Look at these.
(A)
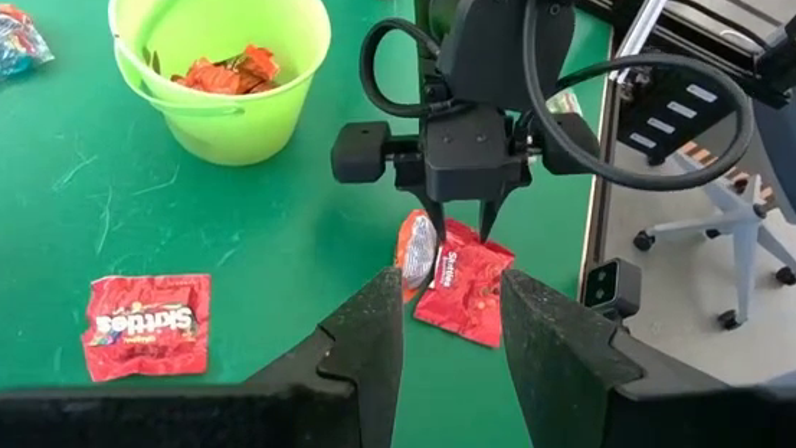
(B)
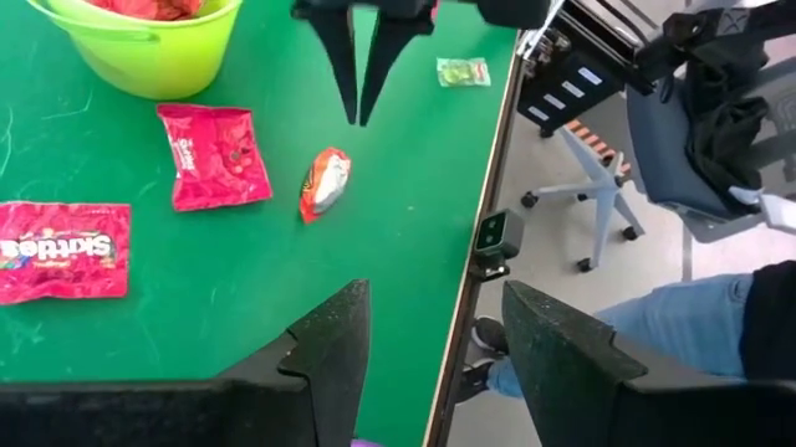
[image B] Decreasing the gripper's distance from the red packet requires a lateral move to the left.
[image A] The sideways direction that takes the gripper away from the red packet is right.
